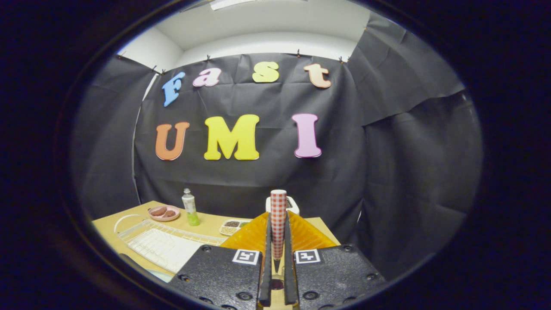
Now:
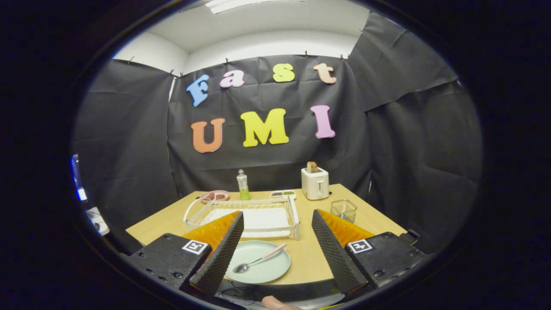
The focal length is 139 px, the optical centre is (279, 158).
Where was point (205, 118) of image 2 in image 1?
[171, 121]
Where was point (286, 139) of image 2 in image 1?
[255, 155]
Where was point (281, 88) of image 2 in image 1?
[260, 89]
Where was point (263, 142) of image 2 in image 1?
[227, 156]
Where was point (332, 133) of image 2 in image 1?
[317, 152]
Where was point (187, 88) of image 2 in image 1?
[163, 86]
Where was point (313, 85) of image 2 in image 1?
[300, 89]
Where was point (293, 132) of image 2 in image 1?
[266, 147]
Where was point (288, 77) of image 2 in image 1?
[270, 77]
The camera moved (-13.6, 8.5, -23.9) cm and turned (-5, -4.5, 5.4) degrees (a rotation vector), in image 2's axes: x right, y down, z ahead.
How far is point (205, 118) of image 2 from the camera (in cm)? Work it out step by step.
Same point in image 1: (171, 121)
Lens distortion: too large to triangulate
Depth ~ 103.3 cm
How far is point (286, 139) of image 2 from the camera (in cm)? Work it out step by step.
Same point in image 1: (255, 155)
Lens distortion: small
Without the rotation = (255, 155) rotated by (5, 4.5, -5.4) degrees = (265, 145)
Shift in x = 265 - 286 = -21 px
Pixels from centre = 265 - 279 = -14 px
Depth = (focal length * move right - pixels from centre * move ahead) / shift = (139 * (-13.6) - (-14) * (-23.9)) / (-21) = (-1890.4 - 334.6) / (-21) = -2225 / (-21) = 106.0 cm
